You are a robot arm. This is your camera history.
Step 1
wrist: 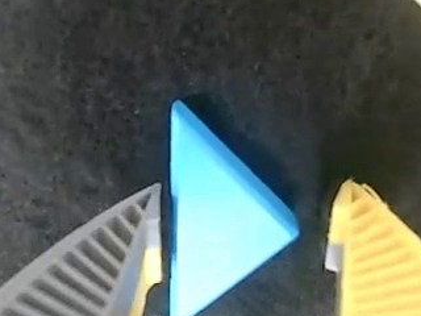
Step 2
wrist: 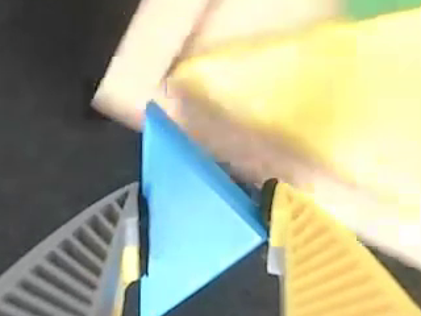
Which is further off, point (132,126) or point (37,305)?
point (132,126)
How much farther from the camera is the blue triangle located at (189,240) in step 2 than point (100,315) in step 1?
2.9 cm
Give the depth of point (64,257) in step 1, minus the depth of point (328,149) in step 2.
-2.7 cm
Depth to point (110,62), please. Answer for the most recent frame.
12.1 cm
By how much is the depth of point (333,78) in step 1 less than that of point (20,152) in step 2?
2.6 cm
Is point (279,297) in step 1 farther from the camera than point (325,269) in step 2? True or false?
true
